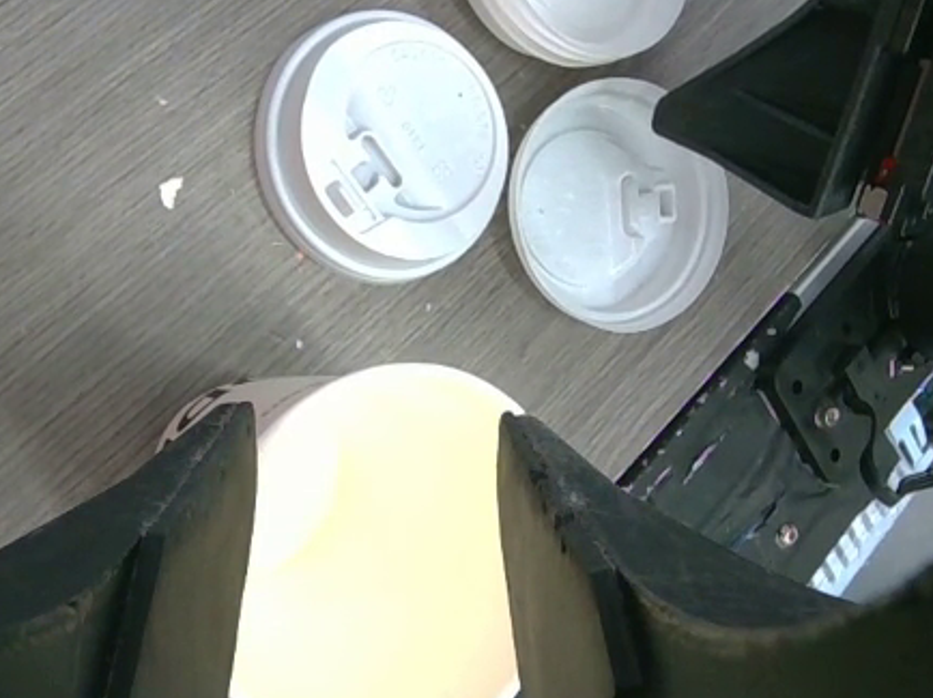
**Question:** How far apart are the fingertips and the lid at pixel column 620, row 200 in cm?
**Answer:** 23.1

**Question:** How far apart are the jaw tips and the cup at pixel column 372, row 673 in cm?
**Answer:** 9.2

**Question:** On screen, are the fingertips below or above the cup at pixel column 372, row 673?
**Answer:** above

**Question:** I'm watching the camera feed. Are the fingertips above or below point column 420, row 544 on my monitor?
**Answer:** above

